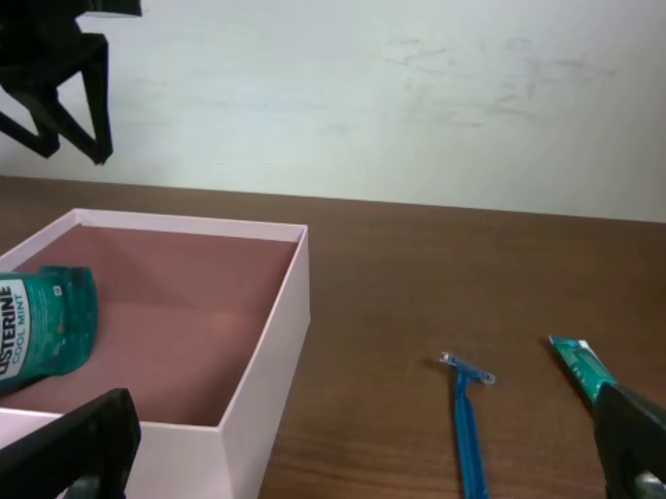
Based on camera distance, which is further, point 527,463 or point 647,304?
point 647,304

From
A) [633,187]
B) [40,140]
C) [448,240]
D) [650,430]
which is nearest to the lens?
[650,430]

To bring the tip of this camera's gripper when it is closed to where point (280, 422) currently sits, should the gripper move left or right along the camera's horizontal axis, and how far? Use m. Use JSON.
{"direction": "left", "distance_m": 0.039}

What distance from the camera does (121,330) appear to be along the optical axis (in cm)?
38.2

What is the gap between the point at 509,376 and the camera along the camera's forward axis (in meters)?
0.338

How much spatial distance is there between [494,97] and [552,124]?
0.081 m

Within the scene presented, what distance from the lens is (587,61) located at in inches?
19.93

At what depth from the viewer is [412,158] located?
592mm

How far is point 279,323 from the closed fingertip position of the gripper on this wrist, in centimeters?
18.4

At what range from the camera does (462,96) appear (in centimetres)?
54.5

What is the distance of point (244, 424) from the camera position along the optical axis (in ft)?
0.711

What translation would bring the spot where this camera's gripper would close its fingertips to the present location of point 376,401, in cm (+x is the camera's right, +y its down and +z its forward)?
(2.7, 7.3, 22.3)

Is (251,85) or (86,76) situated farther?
(251,85)

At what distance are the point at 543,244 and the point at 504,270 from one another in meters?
0.092

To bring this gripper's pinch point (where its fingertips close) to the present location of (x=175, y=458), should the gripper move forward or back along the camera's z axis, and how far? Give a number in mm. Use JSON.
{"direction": "forward", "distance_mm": 98}

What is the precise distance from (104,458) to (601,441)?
0.098 metres

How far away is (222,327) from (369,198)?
1.032 feet

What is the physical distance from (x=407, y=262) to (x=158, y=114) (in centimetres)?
39.0

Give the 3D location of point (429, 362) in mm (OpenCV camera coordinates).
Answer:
(76, 89, 351)

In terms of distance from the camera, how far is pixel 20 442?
2.86 inches

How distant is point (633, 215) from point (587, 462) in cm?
43.8

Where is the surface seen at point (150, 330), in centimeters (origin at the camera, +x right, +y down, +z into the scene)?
(-15.2, 6.8, 38.2)

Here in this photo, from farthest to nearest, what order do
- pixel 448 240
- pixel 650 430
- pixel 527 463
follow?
pixel 448 240 → pixel 527 463 → pixel 650 430

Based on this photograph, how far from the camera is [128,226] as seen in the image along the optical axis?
37.2 centimetres

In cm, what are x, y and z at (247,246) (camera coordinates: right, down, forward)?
(-6.7, -0.3, 36.0)

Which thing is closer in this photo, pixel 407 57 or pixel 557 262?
pixel 557 262

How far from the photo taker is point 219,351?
36.1 centimetres
